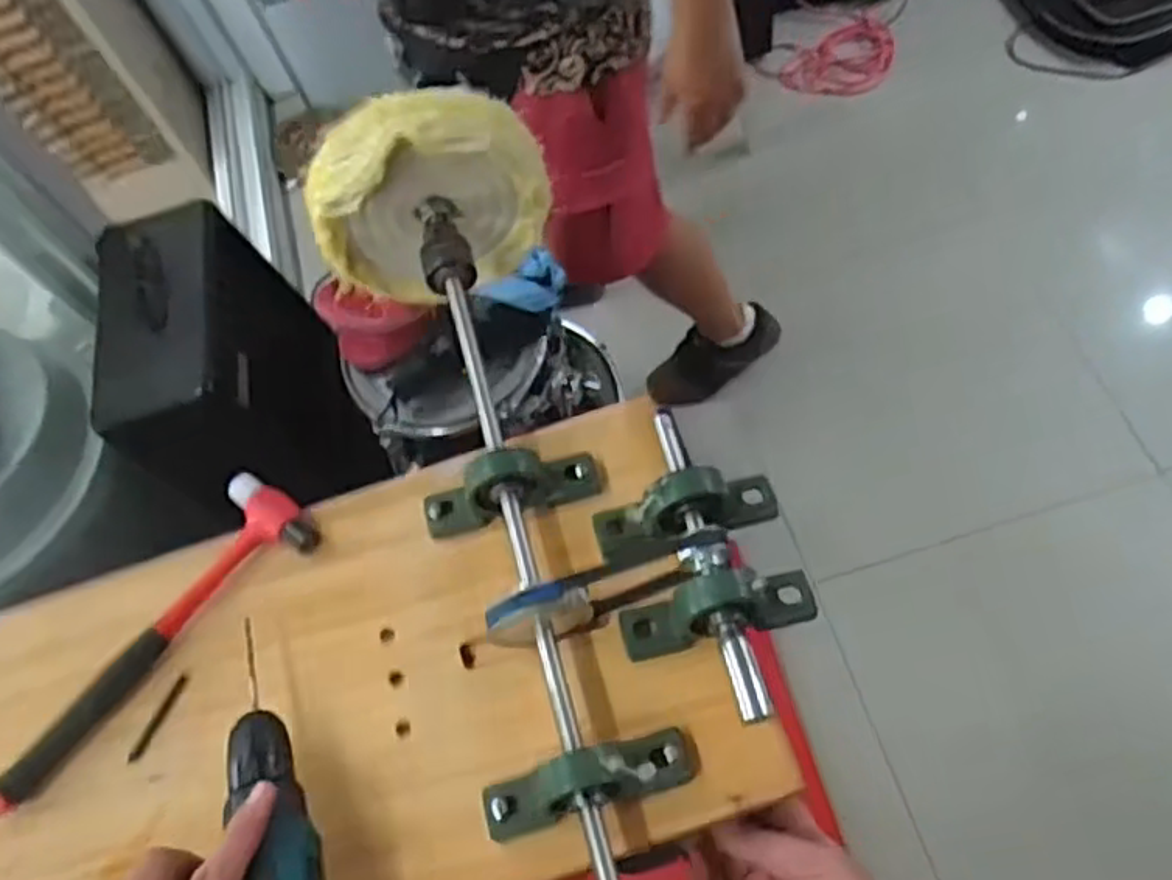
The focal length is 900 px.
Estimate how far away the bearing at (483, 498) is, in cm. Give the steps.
Endpoints: (423, 510), (595, 459)
Actual span ≈ 12.3 cm
Apparent span = √((595 − 423)² + (510 − 459)²) = 179 px
Distance from the camera = focal length × actual span / apparent span = 900 × 12.3 / 179 = 61.8 cm
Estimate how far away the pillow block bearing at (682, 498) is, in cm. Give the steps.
Endpoints: (593, 528), (770, 484)
Actual span ≈ 12.0 cm
Apparent span = √((770 − 593)² + (528 − 484)²) = 182 px
Distance from the camera = focal length × actual span / apparent span = 900 × 12.0 / 182 = 59.3 cm
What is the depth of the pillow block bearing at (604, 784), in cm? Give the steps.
Endpoints: (484, 813), (696, 746)
Actual span ≈ 12.7 cm
Apparent span = √((696 − 484)² + (813 − 746)²) = 222 px
Distance from the camera = focal length × actual span / apparent span = 900 × 12.7 / 222 = 51.5 cm
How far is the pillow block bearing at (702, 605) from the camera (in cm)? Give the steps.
Endpoints: (620, 632), (810, 585)
Actual span ≈ 12.0 cm
Apparent span = √((810 − 620)² + (632 − 585)²) = 196 px
Distance from the camera = focal length × actual span / apparent span = 900 × 12.0 / 196 = 55.1 cm
